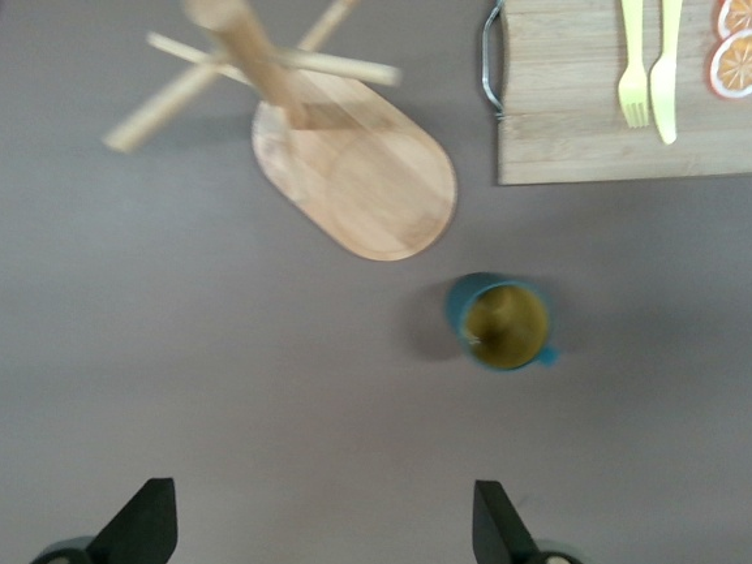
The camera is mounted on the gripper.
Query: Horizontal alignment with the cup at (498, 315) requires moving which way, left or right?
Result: right
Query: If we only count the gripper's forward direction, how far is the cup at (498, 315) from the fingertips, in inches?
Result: 15.0
